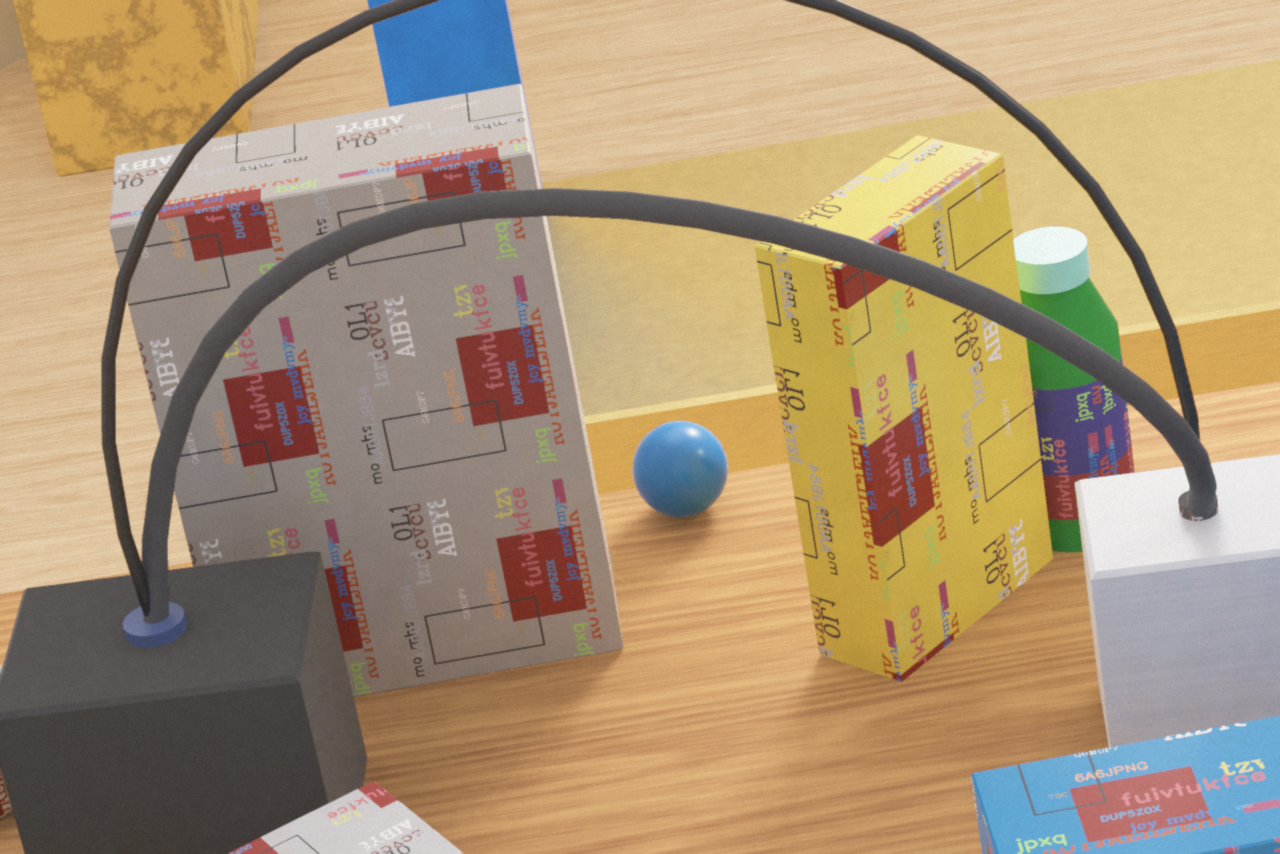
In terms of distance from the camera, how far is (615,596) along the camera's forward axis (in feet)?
5.12

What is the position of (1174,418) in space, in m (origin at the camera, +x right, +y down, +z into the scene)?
(0.180, -0.003, 1.334)

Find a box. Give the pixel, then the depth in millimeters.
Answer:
(382, 387), 1479 millimeters

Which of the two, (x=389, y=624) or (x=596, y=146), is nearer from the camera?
(x=389, y=624)

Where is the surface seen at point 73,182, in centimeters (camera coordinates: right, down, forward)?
(-56.7, -24.5, 396.2)

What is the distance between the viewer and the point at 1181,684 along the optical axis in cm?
138.9

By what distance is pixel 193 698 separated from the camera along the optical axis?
138.5 cm

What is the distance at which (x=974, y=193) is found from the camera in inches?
57.33

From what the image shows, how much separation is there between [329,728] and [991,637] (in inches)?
10.28

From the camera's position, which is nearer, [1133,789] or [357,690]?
[1133,789]

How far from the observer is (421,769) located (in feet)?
4.90

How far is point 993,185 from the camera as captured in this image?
1464 millimetres

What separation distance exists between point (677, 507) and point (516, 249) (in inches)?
7.47

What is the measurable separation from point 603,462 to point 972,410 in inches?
52.15

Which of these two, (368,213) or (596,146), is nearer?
(368,213)

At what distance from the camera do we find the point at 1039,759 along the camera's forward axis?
1.44 metres

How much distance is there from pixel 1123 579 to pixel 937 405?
13.0cm

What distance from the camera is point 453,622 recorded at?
1.53 metres
